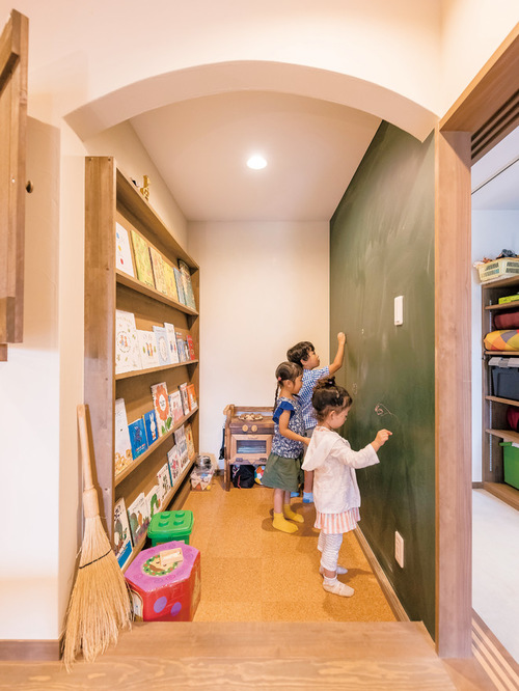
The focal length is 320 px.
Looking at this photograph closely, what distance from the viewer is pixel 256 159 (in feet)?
7.39

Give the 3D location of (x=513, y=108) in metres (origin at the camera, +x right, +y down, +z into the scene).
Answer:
(0.85, -0.80, 1.09)

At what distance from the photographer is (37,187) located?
45.9 inches

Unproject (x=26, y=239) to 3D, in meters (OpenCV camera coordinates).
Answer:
(-0.83, -0.38, 1.16)

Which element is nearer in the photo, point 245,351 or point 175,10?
point 175,10

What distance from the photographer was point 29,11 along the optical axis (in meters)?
1.20

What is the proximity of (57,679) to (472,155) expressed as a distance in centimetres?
248

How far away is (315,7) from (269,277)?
2.20m

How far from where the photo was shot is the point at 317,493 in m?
1.70

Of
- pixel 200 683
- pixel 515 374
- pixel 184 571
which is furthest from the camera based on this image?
pixel 515 374

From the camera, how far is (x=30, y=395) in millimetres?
1179

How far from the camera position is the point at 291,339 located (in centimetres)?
333

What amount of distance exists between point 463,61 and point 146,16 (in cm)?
115

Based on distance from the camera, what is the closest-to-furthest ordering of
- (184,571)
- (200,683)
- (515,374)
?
(200,683)
(184,571)
(515,374)

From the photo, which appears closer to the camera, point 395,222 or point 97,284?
point 97,284

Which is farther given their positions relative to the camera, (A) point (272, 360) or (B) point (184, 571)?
(A) point (272, 360)

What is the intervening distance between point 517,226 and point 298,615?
3545 mm

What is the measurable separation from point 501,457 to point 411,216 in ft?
8.46

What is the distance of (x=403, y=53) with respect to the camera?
1.23 m

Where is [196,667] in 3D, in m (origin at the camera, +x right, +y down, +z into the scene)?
(-0.22, 1.11, 1.11)

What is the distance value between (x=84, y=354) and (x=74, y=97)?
97 cm

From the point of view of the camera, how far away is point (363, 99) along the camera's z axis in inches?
51.6

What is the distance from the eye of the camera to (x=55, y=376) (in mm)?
1171
